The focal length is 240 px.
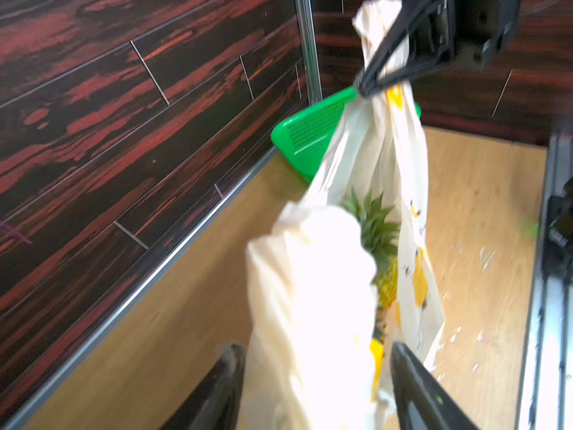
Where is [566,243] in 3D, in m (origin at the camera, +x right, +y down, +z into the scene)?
(0.519, 0.049, 0.389)

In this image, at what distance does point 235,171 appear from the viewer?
749 millimetres

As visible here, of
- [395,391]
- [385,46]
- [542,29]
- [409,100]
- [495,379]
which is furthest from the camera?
[542,29]

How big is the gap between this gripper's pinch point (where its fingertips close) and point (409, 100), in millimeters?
204

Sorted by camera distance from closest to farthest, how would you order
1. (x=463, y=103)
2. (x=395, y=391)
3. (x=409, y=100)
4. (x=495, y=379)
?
(x=395, y=391) < (x=409, y=100) < (x=495, y=379) < (x=463, y=103)

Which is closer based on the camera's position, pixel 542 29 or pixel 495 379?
pixel 495 379

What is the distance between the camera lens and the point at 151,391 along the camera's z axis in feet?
1.498

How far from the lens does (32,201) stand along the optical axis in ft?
1.393

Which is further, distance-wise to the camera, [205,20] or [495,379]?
[205,20]

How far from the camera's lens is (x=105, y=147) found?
1.554ft

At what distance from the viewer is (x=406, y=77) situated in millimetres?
186

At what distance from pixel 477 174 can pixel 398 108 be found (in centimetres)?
52.3

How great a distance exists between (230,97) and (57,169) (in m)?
0.377

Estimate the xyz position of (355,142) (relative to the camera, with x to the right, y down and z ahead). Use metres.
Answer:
(0.065, -0.063, 0.219)

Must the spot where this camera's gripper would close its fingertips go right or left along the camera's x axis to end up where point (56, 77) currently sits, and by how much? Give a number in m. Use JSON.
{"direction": "left", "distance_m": 0.347}

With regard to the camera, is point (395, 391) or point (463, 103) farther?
point (463, 103)

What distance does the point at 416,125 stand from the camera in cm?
20.5

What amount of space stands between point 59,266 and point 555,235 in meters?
0.929

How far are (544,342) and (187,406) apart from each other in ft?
1.745

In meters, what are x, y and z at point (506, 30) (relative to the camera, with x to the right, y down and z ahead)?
(0.155, -0.122, 0.155)

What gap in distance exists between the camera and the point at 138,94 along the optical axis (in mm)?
485

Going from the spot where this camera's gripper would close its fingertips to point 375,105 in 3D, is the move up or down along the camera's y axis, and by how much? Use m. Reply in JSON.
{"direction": "up", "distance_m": 0.140}

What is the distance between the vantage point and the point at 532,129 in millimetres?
567

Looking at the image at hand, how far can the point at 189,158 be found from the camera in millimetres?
614

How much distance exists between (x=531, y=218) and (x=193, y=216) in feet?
2.631

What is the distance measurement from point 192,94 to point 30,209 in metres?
0.340

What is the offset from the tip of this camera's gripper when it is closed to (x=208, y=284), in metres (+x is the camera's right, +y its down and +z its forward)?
(-0.180, 0.095, 0.465)
